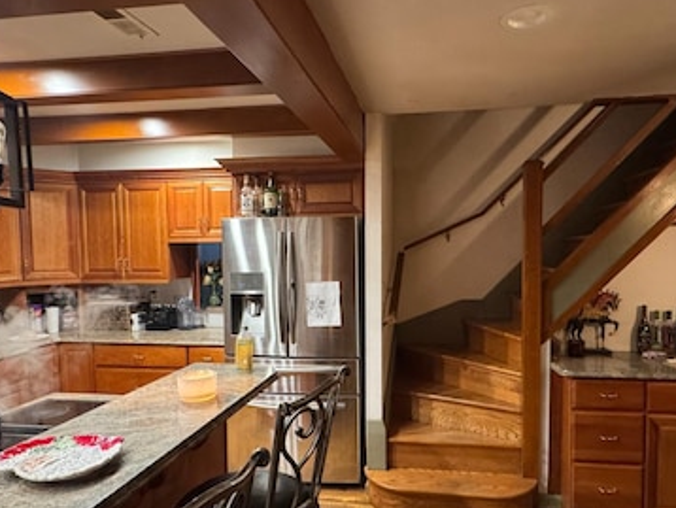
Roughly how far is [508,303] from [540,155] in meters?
1.20

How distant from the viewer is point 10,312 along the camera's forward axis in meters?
4.24

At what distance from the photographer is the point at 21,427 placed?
1853mm

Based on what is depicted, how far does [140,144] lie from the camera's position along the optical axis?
14.1 feet

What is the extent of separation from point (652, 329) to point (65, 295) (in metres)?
4.49

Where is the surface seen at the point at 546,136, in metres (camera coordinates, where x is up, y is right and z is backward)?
(0.94, 1.70, -4.18)

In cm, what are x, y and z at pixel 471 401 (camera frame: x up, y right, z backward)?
(-97, 88, -332)

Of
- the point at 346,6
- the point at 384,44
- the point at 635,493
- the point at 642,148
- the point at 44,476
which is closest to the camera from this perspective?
the point at 44,476

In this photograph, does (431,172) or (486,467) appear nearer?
(486,467)

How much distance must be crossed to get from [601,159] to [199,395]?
3.53 metres

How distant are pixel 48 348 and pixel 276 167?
2.16m

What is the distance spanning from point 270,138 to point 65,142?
134 cm

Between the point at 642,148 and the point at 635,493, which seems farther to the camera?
the point at 642,148

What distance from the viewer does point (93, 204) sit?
431 cm

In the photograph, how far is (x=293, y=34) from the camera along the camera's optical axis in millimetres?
1703

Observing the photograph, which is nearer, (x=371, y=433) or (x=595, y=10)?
(x=595, y=10)

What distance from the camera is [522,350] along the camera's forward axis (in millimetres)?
3083

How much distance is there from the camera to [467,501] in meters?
2.86

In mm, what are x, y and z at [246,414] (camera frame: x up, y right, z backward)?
(-1064, -592, -3422)

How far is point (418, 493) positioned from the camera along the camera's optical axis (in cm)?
292

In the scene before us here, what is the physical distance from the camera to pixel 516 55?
228 cm

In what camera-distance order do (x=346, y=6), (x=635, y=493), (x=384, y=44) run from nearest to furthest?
(x=346, y=6)
(x=384, y=44)
(x=635, y=493)

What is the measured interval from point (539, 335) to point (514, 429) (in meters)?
0.64
